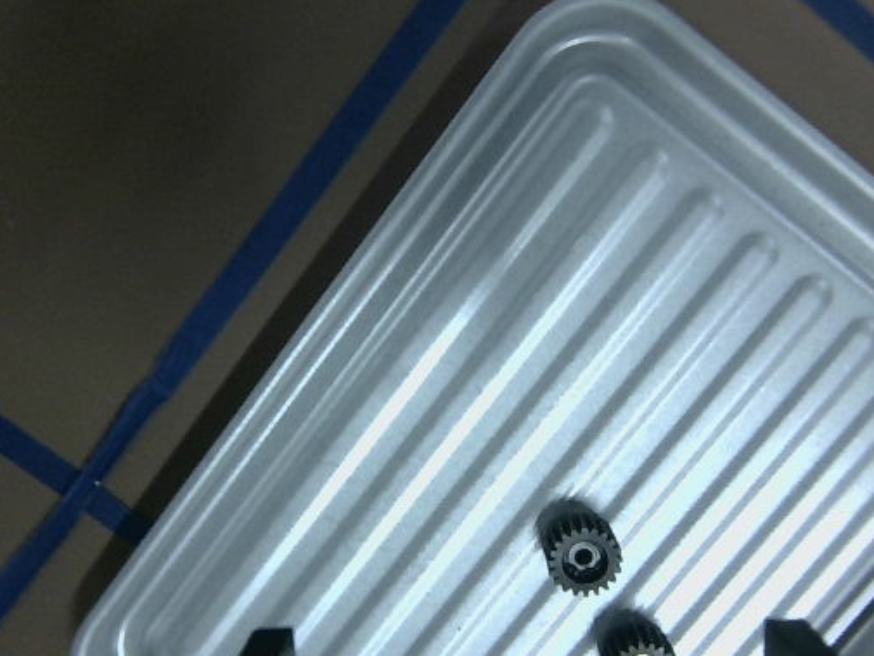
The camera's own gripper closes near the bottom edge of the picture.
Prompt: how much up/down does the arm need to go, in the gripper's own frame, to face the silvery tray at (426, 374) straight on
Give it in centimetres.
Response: 4.4cm up

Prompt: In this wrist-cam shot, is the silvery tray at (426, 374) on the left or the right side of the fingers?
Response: left

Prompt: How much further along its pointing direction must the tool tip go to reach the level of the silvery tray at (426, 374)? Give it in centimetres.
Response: 7.7cm

